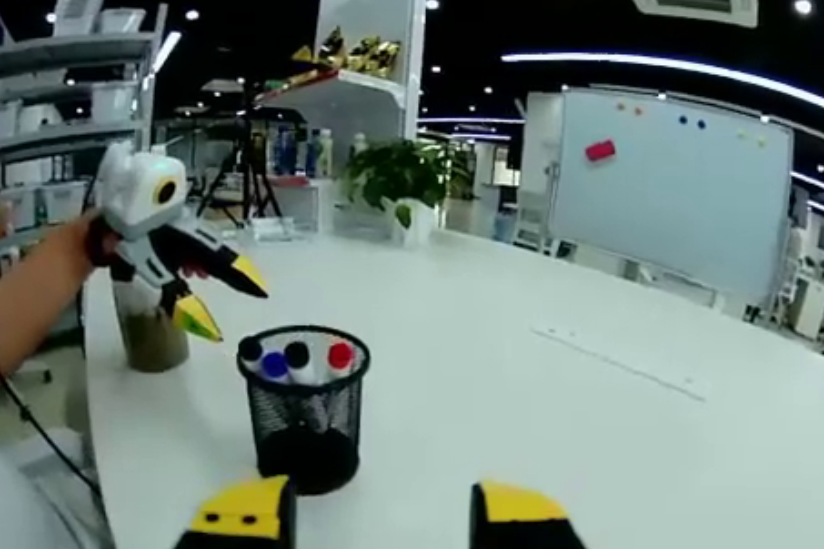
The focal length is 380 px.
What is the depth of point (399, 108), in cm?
126.8
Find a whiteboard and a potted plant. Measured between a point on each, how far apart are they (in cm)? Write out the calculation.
Whiteboard: at (688, 195), depth ~ 92.5 cm
Potted plant: at (401, 177), depth ~ 100.0 cm
Offset in the image plane ~ 94.6 cm
Depth offset = 100.0 - 92.5 = 7.5 cm
Total distance = sqrt(offset in the image plane**2 + depth offset**2) = sqrt(94.6**2 + 7.5**2) = 94.9 cm
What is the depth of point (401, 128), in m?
1.291
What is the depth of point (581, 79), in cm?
392.0
